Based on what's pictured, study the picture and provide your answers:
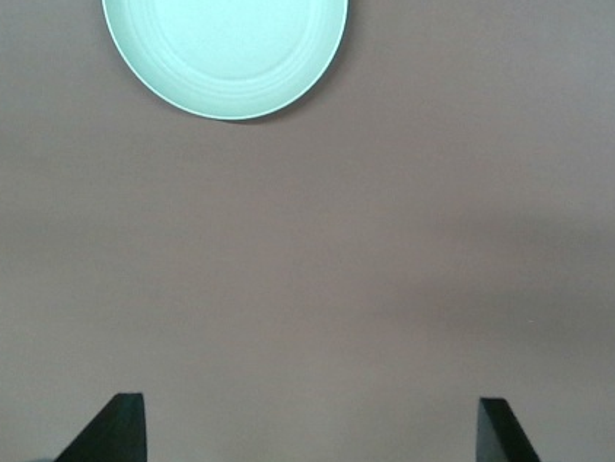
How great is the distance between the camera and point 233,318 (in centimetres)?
63.8

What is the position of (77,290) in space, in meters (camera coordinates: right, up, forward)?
(-0.249, -0.065, 0.640)

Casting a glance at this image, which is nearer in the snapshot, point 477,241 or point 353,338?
point 477,241

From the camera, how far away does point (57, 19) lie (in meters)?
0.56

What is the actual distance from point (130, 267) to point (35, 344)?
149 mm

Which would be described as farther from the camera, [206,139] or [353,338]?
[353,338]

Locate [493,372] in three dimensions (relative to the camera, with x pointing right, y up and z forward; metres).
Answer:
(0.212, -0.161, 0.634)

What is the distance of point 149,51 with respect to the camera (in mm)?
548

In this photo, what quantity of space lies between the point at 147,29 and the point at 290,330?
1.128ft

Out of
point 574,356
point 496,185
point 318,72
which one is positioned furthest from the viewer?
point 574,356

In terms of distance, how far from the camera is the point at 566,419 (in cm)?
64.4

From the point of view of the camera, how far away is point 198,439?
688mm

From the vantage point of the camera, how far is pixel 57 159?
0.60 metres

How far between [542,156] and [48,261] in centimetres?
53.5

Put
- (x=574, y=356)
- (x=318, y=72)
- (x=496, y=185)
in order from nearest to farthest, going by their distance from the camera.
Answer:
(x=318, y=72) < (x=496, y=185) < (x=574, y=356)

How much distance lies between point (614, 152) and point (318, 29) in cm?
32.6

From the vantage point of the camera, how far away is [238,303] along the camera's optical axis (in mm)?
632

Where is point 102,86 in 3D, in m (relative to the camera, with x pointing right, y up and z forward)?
(-0.203, 0.144, 0.571)

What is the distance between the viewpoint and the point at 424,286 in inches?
24.01

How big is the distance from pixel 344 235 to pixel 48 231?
31.4cm

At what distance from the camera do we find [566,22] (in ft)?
1.70

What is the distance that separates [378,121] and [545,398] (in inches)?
14.73
